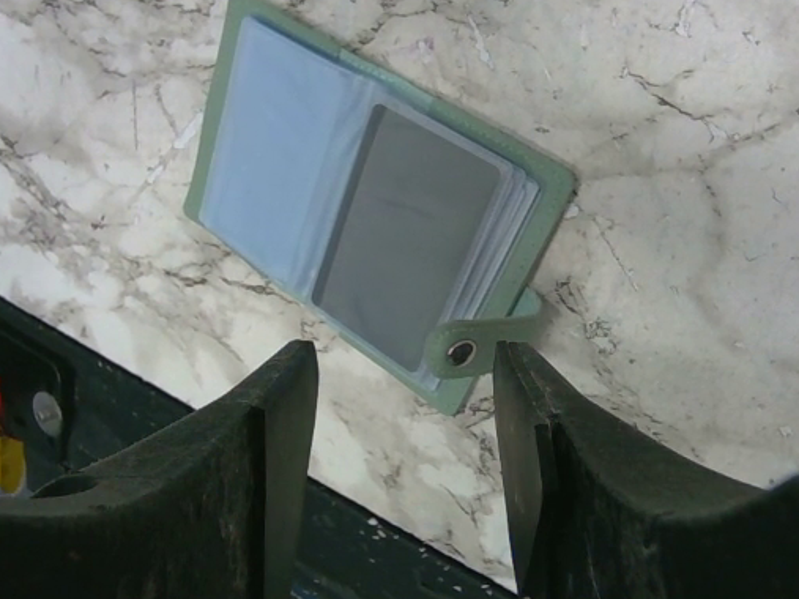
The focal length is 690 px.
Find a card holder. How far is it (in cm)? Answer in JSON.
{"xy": [375, 196], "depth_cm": 24.6}
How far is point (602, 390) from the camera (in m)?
0.230
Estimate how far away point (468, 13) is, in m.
0.228
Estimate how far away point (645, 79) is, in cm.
20.3
